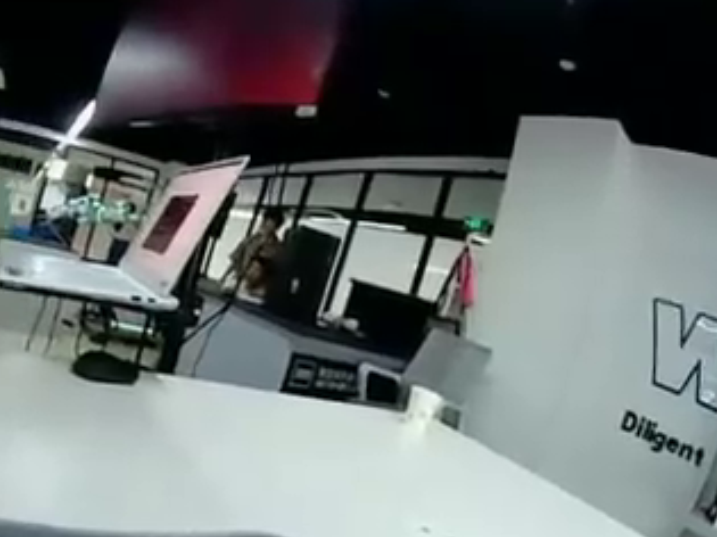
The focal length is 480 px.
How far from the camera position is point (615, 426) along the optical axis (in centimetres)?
226.2

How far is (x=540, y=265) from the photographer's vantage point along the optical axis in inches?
107.04

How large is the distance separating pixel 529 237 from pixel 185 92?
2440mm

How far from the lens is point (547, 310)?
2.621 m

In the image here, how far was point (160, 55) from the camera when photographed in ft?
2.628

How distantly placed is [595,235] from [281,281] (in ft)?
6.377

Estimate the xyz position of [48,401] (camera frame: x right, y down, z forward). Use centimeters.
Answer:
(-35.1, 14.0, 45.3)

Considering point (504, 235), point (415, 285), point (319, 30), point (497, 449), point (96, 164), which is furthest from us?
point (96, 164)

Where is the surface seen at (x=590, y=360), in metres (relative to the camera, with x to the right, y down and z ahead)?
(1.312, 0.426, 2.448)

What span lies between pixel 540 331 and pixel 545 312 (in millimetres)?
107

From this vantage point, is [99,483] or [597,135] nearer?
[99,483]

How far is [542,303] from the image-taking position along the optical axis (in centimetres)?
264.5

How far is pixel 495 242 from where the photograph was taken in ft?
9.601

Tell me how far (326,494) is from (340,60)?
54.2 centimetres

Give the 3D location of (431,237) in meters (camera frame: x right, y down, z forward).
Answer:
(0.633, -0.279, 4.171)

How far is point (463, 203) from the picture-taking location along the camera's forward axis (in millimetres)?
4041

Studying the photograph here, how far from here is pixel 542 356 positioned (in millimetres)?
2566

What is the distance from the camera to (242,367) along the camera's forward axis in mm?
2552

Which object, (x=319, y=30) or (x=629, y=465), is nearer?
(x=319, y=30)

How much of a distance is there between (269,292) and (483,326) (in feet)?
4.401

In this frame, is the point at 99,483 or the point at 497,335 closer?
the point at 99,483

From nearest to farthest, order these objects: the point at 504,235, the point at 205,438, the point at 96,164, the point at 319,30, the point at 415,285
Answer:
the point at 205,438 < the point at 319,30 < the point at 504,235 < the point at 415,285 < the point at 96,164

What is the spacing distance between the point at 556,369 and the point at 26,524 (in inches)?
104.99
